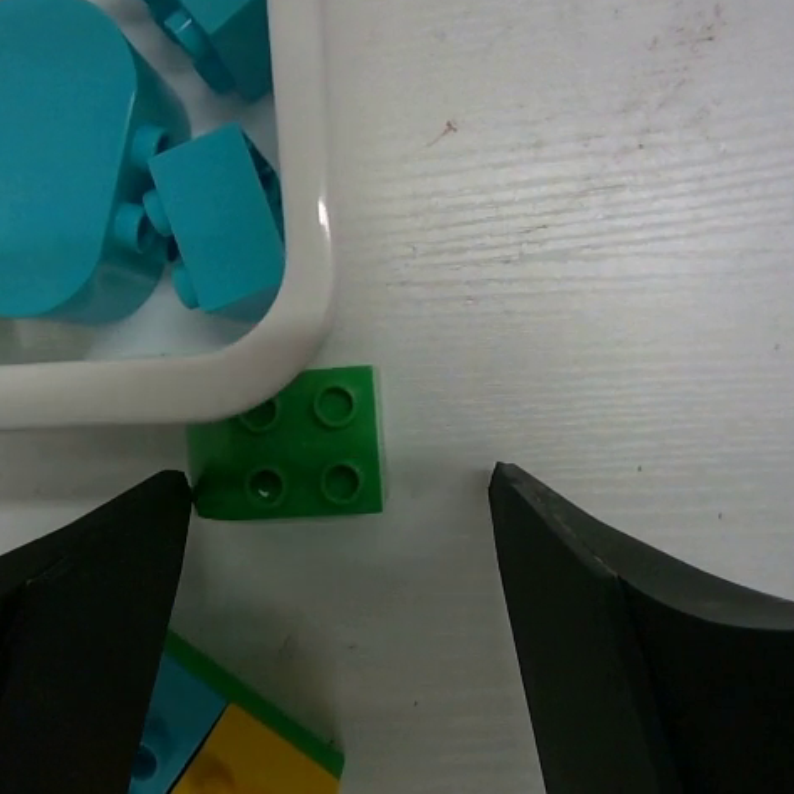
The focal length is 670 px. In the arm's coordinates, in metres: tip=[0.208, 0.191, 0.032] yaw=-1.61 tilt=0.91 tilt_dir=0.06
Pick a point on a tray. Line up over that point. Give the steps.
Tray: pixel (74, 400)
Going straight down, the gripper lands at: (339, 481)
Offset right in the image ≈ -0.014 m
Offset up in the image ≈ 0.016 m
Image right, in the arm's axes = (cos(yaw), sin(yaw)) = (cos(-1.61), sin(-1.61)) = (-0.039, -0.999)
Image up, in the arm's axes = (-sin(yaw), cos(yaw)) = (0.999, -0.039)
Move = offset right × image right + offset up × image up = -0.014 × (-0.039, -0.999) + 0.016 × (0.999, -0.039) = (0.017, 0.013) m
New position = tip + move = (0.208, 0.191) + (0.017, 0.013) = (0.225, 0.204) m
Length of the move = √(0.017² + 0.013²) = 0.021 m
Lined up to begin with (within 0.02 m)? 0.021 ≥ 0.02, so no
